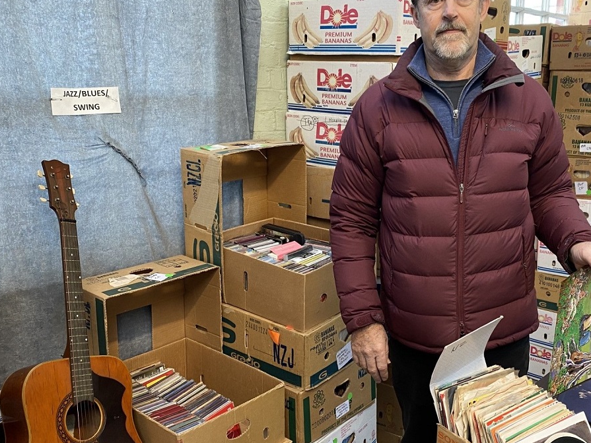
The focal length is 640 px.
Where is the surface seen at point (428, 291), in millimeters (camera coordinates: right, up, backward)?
(314, -166, -1488)

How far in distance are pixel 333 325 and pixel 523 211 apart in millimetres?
825

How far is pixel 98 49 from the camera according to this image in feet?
6.69

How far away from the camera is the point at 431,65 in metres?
1.54

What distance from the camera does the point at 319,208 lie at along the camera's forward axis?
2497mm

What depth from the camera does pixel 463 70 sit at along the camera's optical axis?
1528 mm

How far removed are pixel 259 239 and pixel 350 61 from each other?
0.76m

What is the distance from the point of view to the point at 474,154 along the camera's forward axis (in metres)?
1.46

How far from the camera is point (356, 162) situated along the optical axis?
1576mm

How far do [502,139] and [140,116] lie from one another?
1232 mm

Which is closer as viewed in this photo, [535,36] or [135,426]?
[135,426]

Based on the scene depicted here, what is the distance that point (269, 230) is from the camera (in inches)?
96.2

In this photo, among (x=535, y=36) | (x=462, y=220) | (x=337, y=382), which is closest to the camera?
(x=462, y=220)

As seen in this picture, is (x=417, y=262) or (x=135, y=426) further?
(x=135, y=426)

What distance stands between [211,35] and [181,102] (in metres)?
0.28

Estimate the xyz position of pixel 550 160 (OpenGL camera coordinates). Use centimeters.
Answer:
(64, 15, -156)

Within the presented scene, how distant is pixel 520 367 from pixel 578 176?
6.77 feet

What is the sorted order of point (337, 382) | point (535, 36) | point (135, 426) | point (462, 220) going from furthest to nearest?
point (535, 36)
point (337, 382)
point (135, 426)
point (462, 220)

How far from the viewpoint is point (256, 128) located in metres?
2.62

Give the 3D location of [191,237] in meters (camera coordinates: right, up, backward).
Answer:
(-0.37, -0.06, -2.30)

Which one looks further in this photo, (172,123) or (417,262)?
(172,123)

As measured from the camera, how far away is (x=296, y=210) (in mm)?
2512

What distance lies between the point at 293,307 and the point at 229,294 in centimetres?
29
